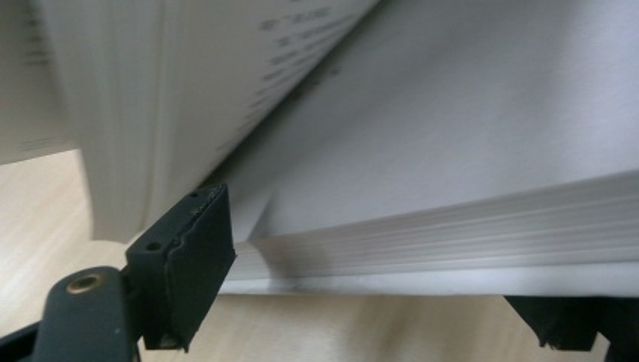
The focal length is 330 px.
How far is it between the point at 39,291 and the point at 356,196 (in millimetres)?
248

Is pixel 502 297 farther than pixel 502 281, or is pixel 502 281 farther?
pixel 502 297

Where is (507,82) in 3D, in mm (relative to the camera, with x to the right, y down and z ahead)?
(34, -18, 59)

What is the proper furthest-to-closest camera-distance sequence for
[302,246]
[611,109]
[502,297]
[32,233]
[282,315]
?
[32,233]
[282,315]
[502,297]
[302,246]
[611,109]

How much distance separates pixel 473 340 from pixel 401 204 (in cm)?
10.5

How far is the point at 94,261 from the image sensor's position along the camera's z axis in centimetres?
21.4

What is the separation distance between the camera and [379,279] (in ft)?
0.262

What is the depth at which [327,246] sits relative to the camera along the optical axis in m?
0.081

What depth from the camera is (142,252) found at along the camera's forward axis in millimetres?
61

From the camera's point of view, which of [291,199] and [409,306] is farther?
[409,306]

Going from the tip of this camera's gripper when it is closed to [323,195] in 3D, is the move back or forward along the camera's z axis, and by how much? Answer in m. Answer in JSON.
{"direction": "back", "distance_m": 0.031}

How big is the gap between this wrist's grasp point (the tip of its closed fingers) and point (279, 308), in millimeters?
82

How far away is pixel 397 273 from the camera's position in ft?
0.247

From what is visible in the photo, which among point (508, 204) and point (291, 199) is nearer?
point (508, 204)

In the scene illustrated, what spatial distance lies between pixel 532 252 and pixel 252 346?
0.467 ft

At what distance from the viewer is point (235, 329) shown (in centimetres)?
16.5

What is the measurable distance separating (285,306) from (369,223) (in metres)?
0.113

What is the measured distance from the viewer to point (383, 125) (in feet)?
0.257

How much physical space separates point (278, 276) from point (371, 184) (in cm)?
5.1

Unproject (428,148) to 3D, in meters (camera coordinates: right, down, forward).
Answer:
(0.022, -0.006, 0.065)

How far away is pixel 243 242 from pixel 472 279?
0.063 metres

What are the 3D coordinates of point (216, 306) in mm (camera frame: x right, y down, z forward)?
(-56, 67, 175)

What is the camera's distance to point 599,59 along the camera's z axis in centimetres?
4.8

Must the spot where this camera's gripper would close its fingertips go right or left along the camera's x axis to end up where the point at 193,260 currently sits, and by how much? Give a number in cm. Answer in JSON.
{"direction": "left", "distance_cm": 3.7}

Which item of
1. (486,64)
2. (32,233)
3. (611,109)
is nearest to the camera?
(611,109)

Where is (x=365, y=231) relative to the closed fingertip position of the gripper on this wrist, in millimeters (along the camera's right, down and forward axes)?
(0, 3, -43)

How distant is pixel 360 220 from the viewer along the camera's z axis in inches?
2.72
